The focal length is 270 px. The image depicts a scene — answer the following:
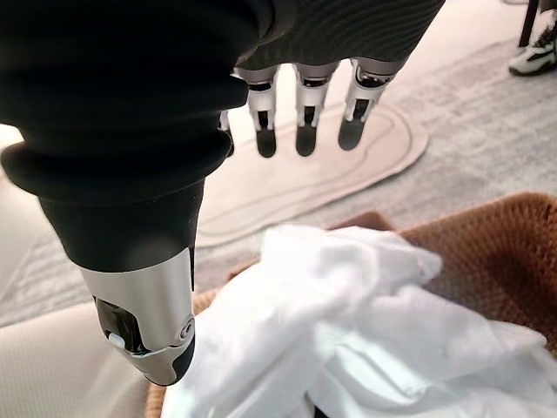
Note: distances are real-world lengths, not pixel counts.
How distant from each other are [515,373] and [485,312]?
0.542ft

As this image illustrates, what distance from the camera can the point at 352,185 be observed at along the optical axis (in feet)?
2.299

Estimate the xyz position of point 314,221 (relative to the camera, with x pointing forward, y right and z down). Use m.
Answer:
(0.663, 0.113, 0.000)

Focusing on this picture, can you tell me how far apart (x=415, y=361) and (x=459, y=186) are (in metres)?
0.537

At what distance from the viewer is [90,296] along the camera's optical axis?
0.744m

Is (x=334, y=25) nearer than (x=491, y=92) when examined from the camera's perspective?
Yes

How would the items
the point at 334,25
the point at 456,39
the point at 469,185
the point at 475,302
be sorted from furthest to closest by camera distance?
the point at 456,39 > the point at 469,185 > the point at 475,302 > the point at 334,25

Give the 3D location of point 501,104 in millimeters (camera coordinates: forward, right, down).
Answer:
(719, 609, -306)

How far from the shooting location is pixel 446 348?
0.190 metres

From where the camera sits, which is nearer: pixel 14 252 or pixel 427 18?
pixel 427 18

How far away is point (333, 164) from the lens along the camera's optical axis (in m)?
0.783

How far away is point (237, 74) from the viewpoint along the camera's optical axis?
0.150m

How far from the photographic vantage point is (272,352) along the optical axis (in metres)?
0.193

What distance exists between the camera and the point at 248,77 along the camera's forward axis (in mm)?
151

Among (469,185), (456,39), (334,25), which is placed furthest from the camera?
(456,39)

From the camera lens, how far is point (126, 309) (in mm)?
107

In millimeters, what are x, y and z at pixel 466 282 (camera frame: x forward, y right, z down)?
(322, 231, 71)

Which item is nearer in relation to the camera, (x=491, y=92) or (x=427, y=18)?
(x=427, y=18)

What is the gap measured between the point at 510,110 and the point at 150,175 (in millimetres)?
930

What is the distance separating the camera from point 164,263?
10.1 centimetres

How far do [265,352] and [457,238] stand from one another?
243 mm

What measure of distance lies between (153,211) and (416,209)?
0.617 m

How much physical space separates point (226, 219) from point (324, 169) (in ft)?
1.021
